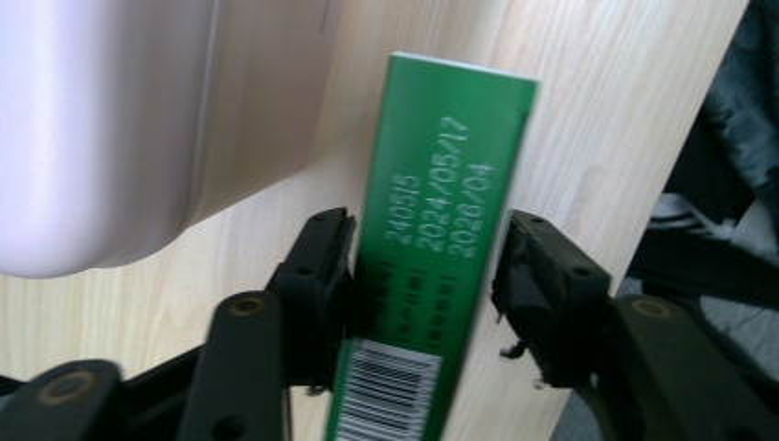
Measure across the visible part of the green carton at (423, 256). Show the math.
Physical size ≈ 2.7 cm
Edges: (358, 245), (485, 268)
Size in the image = √((485 − 358)² + (268 − 245)²) = 129 px
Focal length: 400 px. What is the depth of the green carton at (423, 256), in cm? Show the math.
Depth = focal length × physical size / size in the image = 400 × 2.7 / 129 = 8.4 cm
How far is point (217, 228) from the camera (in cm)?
23.8
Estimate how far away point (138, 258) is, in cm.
9.9
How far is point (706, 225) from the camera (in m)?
0.29
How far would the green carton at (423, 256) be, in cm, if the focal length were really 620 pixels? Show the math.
Depth = focal length × physical size / size in the image = 620 × 2.7 / 129 = 13.0 cm
